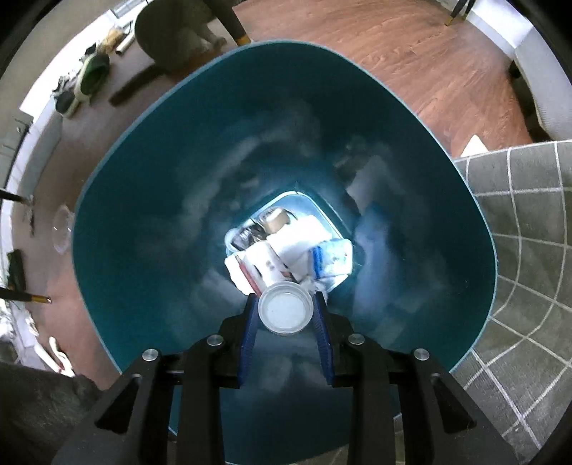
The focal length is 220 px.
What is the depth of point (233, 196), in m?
0.29
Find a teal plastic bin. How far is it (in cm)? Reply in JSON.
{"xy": [271, 120], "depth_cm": 17.1}
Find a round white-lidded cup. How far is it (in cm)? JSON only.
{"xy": [285, 304], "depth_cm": 12.2}
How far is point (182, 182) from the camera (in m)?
0.18
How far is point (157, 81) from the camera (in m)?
0.42
